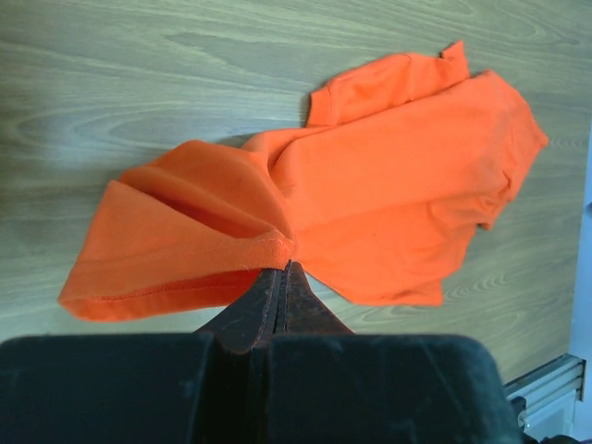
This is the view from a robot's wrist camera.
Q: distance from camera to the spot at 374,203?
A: roughly 39.5 cm
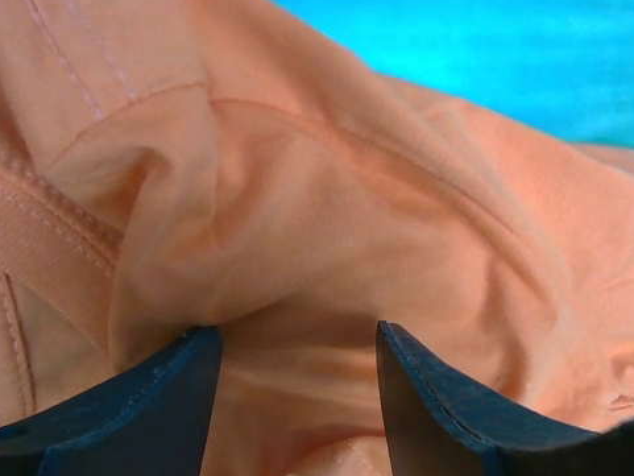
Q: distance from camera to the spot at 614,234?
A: roughly 17.8 cm
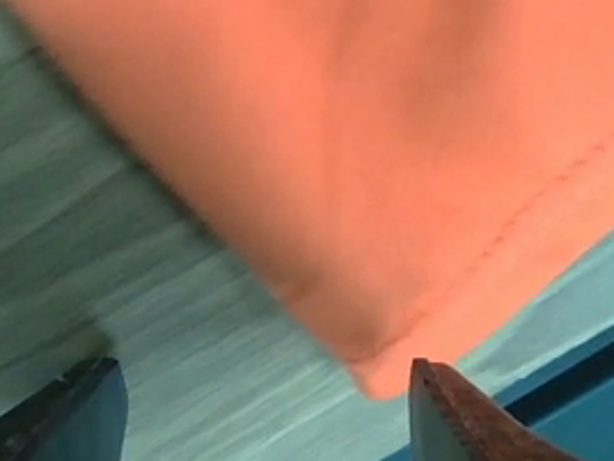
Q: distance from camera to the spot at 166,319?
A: roughly 14.8 cm
